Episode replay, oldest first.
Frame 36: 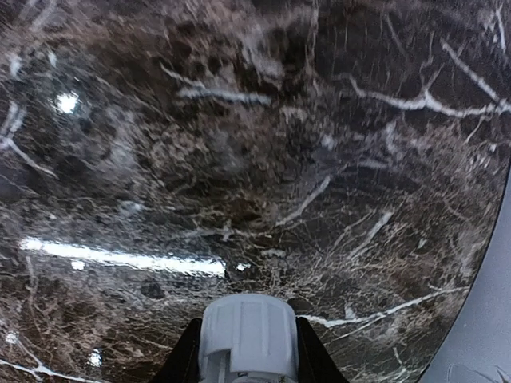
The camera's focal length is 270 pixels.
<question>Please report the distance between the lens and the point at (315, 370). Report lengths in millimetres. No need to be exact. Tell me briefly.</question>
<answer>61 millimetres or so.</answer>
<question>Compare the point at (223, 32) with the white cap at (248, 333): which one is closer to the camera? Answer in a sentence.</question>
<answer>The white cap at (248, 333) is the nearer one.</answer>
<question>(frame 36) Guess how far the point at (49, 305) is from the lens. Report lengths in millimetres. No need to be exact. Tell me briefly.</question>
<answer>Looks like 161 millimetres.</answer>
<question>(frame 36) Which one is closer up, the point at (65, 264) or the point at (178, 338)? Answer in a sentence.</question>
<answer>That would be the point at (65, 264).</answer>
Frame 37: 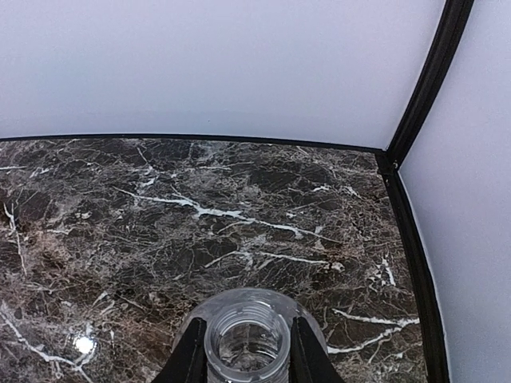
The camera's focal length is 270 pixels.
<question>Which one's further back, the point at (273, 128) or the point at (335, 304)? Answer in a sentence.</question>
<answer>I think the point at (273, 128).</answer>
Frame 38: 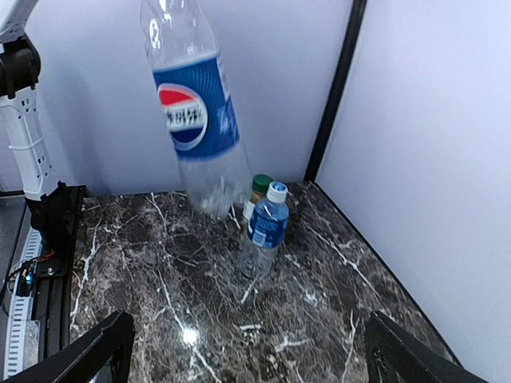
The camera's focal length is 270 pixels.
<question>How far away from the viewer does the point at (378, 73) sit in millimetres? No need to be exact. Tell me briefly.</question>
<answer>About 625 millimetres.</answer>
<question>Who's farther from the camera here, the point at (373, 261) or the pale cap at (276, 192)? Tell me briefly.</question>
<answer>Probably the point at (373, 261).</answer>
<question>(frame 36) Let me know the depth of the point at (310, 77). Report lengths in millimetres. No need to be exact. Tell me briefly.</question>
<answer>Somewhere near 144 millimetres.</answer>
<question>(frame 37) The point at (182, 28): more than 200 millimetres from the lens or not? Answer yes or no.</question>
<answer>yes</answer>
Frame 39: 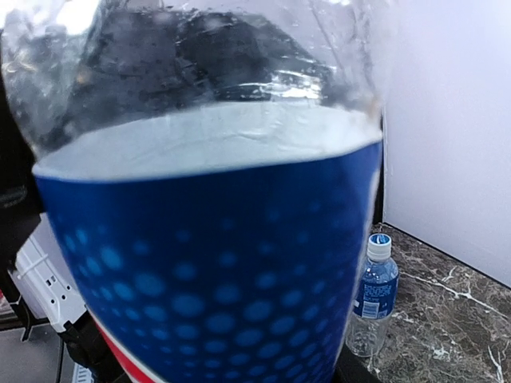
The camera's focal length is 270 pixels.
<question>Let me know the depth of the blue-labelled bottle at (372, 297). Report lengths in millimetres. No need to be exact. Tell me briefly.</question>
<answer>Roughly 308 millimetres.</answer>
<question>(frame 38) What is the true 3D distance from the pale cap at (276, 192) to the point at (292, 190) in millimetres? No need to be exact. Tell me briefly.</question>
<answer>Around 407 millimetres.</answer>
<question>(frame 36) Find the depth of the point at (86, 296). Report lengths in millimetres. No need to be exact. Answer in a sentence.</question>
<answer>The depth is 162 millimetres.</answer>
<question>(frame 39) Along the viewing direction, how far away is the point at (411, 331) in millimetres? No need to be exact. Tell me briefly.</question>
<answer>Somewhere near 370 millimetres.</answer>
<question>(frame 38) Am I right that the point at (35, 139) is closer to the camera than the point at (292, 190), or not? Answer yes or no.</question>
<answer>yes</answer>
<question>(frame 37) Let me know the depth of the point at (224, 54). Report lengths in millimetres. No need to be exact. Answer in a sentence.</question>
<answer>Its depth is about 369 millimetres.</answer>
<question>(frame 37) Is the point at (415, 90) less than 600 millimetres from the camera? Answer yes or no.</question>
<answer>yes</answer>
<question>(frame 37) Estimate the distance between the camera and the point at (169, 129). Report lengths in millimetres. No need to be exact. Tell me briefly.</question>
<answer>Looks like 478 millimetres.</answer>
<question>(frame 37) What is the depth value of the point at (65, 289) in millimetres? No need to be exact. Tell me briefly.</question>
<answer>273 millimetres or so.</answer>
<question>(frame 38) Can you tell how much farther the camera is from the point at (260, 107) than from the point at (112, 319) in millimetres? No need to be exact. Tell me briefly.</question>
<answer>Looks like 651 millimetres.</answer>
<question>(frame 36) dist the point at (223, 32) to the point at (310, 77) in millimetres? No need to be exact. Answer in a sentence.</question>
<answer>I'd say 56 millimetres.</answer>
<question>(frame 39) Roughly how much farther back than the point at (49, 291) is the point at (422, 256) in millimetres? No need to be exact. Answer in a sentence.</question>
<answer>I'd say 254 millimetres.</answer>
